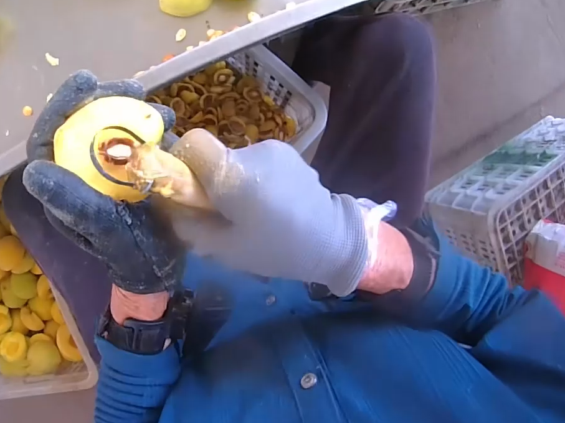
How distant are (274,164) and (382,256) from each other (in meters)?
0.093

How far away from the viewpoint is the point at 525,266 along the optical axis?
604 mm

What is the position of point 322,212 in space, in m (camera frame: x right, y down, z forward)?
(0.023, 0.001, 0.223)

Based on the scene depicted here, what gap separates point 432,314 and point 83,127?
0.266 meters

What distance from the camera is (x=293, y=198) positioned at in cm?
20.7

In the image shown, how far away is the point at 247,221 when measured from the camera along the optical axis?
20.2cm

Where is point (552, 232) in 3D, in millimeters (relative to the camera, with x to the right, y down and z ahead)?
(473, 39, 542)

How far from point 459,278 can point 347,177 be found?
0.183 metres

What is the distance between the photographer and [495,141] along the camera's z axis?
902 millimetres

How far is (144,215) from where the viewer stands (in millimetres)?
205

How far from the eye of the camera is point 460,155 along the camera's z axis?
2.975 feet

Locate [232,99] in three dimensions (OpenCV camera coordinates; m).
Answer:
(-0.091, -0.214, 0.704)

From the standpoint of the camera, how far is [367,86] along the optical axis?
1.244 feet

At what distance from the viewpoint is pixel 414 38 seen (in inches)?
13.93

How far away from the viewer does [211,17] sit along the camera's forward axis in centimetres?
40.3
